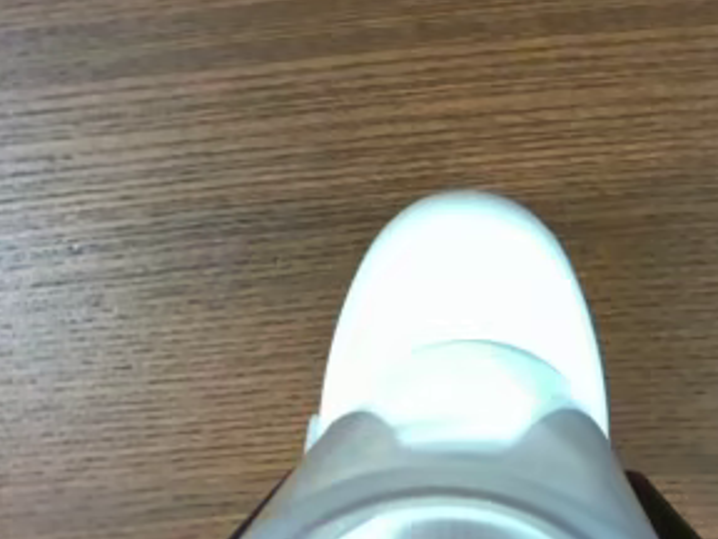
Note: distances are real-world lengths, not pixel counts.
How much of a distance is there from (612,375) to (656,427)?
15mm

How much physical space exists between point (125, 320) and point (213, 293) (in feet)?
0.068

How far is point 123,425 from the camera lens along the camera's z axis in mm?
195

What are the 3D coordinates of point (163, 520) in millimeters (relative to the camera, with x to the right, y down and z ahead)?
(-43, 56, 194)

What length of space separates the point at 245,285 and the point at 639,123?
0.096 m

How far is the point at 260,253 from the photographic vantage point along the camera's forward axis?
0.188m

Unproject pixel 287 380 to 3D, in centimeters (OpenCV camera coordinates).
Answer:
(-1.5, 2.5, 18.8)

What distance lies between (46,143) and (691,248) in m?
0.149

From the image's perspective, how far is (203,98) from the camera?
0.189m

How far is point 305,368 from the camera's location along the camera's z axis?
0.188 metres

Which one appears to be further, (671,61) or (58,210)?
(58,210)

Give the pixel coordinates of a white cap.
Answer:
[459, 348]

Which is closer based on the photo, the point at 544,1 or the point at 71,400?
the point at 544,1

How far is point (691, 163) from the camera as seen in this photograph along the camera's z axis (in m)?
0.171

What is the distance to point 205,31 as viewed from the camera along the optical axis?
189mm

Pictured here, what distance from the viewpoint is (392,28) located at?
181 mm

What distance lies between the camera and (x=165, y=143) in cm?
19.1
